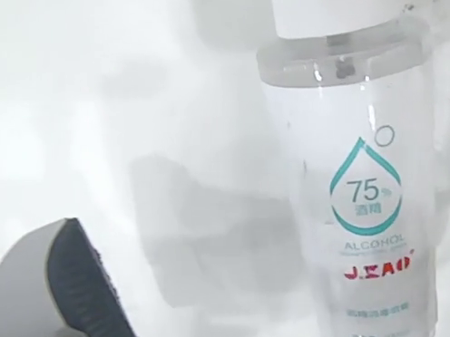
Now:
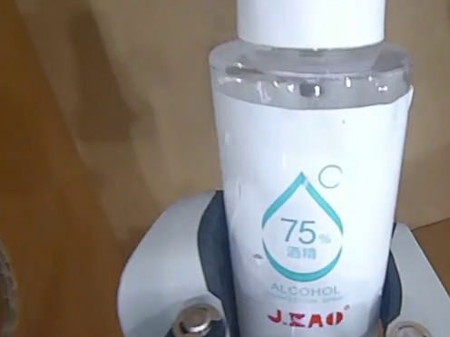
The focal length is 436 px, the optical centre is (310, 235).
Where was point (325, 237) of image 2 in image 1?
moved
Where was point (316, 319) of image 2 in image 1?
moved
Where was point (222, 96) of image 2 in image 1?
moved
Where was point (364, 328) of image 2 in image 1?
moved
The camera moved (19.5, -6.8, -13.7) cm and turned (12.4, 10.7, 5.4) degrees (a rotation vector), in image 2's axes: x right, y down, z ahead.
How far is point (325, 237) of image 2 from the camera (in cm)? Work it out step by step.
Match in image 1: it moved, so can't triangulate
Depth ~ 9.4 cm
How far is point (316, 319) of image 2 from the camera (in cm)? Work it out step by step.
Match in image 1: it moved, so can't triangulate
Depth ~ 10.4 cm
